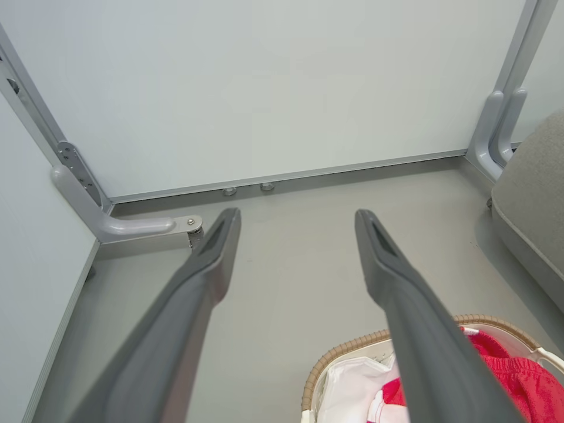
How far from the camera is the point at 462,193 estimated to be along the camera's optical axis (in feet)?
2.291

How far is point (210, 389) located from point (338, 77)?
1.893 ft

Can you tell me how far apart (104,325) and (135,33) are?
498mm

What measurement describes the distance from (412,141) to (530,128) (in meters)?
0.332

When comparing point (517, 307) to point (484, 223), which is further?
point (484, 223)

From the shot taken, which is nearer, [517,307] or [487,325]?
[487,325]

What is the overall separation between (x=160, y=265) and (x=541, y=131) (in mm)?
721

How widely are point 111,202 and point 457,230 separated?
2.525ft

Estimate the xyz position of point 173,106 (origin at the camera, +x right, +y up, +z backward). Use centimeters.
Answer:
(-20.2, 19.6, -53.0)

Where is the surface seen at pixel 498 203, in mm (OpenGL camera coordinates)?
(398, 15, -512)

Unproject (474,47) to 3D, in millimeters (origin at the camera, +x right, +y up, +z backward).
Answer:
(383, 326, -541)

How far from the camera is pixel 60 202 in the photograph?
0.464m

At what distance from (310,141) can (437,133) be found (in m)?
0.313

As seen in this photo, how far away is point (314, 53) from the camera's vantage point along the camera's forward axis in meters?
0.506

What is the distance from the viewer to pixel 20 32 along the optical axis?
1.353ft

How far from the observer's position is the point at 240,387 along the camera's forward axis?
0.436 metres

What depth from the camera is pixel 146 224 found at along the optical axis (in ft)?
1.861

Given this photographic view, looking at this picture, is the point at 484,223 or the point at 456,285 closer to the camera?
the point at 456,285

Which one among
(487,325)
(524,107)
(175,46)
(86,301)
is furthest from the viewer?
(524,107)

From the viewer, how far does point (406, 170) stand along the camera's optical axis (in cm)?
77.2

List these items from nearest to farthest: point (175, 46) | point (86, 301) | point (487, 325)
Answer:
point (487, 325) < point (175, 46) < point (86, 301)

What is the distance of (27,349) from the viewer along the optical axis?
37.1 cm

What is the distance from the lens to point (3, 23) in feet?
1.313
